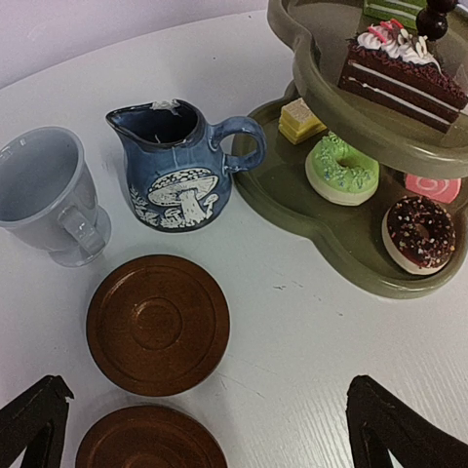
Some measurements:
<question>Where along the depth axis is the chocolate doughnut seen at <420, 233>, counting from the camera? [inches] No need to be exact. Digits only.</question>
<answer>9</answer>
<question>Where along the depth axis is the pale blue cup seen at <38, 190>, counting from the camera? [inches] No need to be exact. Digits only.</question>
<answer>10</answer>
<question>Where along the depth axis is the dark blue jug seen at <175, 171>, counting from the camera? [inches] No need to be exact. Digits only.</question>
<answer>9</answer>
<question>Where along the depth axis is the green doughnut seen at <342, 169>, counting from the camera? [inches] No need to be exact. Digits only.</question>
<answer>10</answer>
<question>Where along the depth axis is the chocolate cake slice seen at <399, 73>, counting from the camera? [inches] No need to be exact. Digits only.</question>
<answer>6</answer>
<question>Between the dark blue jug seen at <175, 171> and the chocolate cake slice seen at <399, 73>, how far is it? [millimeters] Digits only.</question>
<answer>158</answer>
